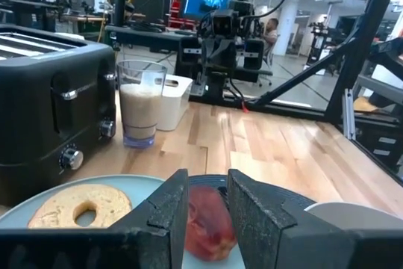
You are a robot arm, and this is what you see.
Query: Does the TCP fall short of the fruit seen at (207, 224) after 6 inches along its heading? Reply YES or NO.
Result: NO
